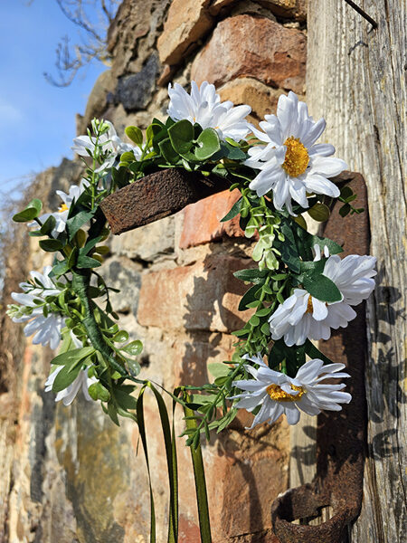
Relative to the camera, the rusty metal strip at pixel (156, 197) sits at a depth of 43.7 centimeters.
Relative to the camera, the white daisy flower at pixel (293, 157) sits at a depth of 40.4 centimeters.
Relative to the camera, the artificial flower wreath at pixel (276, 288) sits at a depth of 42.1 centimeters.
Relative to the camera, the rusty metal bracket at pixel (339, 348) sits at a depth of 49.5 centimeters.
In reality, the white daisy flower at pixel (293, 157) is 6.4 centimeters wide.
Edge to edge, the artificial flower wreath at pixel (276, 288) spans 21.8 centimeters.
